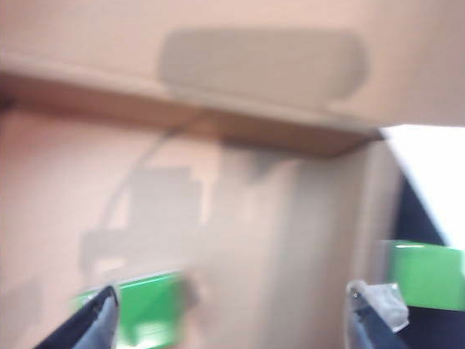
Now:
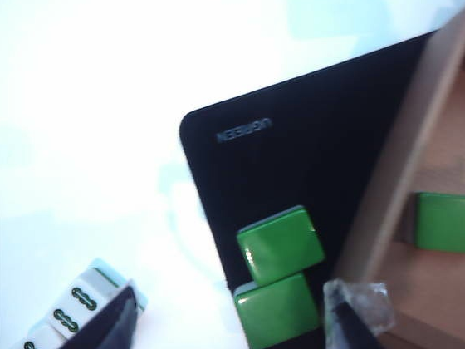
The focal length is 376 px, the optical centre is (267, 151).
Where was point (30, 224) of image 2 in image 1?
out of view
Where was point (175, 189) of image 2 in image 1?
out of view
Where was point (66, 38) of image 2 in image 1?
out of view
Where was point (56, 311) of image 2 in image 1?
out of view
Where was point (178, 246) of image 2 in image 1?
out of view
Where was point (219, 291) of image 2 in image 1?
out of view
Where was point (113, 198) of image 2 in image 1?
out of view
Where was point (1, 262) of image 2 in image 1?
out of view
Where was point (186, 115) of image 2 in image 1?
out of view
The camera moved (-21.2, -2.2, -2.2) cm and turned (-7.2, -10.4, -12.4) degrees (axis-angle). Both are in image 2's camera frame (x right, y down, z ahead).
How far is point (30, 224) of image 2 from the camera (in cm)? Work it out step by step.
Match in image 1: out of view, so can't triangulate
Depth ≈ 24.2 cm
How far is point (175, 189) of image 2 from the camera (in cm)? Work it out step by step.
Match in image 1: out of view, so can't triangulate
Depth ≈ 24.3 cm
